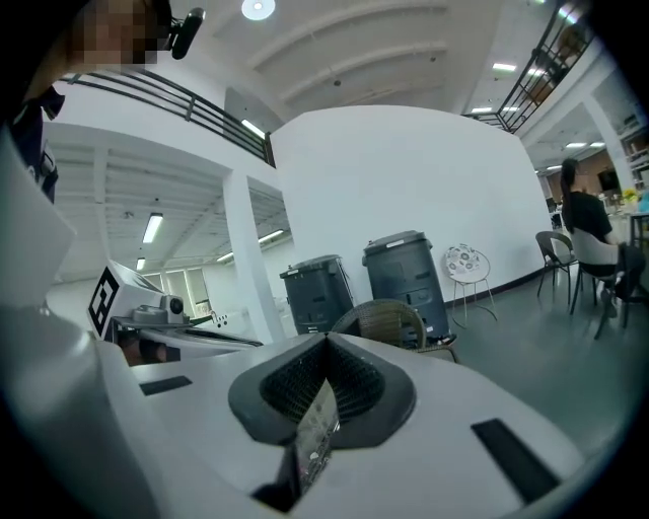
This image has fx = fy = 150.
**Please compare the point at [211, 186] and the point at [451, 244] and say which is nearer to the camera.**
point at [451, 244]

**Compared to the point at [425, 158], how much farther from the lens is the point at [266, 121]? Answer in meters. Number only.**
1.88

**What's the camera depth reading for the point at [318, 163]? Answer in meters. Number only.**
2.10

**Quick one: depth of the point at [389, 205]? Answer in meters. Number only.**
1.79

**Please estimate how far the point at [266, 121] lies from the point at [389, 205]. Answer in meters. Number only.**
4.55

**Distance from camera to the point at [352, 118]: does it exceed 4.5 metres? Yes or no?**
No

